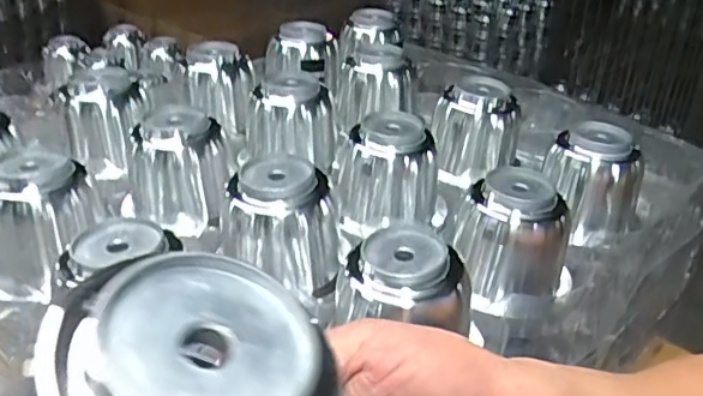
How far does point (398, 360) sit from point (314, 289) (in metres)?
0.230

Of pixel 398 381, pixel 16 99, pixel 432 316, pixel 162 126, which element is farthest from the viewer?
pixel 16 99

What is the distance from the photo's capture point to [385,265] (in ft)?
1.165

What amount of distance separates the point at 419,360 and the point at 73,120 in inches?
17.01

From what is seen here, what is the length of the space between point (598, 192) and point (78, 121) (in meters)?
0.408

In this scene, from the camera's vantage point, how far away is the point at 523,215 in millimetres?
410

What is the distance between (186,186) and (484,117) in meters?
0.238

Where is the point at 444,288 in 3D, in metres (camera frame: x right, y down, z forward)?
(0.048, 0.047, 0.352)

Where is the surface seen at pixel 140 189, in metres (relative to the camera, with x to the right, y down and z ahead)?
(-0.148, -0.007, 0.489)

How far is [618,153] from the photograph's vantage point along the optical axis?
483 millimetres

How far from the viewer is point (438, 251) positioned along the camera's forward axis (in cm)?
35.9

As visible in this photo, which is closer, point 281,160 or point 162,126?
point 281,160

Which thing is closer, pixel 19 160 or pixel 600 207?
pixel 19 160

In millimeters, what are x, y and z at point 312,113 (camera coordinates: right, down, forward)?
(-32, -70, 559)

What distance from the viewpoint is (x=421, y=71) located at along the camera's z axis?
816 mm

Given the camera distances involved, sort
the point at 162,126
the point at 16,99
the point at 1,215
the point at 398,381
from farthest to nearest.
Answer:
the point at 16,99 > the point at 162,126 > the point at 1,215 > the point at 398,381

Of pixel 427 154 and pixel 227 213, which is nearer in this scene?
pixel 227 213

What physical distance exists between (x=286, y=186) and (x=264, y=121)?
0.552 ft

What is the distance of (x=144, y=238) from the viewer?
1.189ft

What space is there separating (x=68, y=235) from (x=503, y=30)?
2614mm

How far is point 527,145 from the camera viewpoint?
673 mm

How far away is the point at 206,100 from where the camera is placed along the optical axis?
2.076ft

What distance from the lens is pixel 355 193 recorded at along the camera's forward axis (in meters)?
0.506
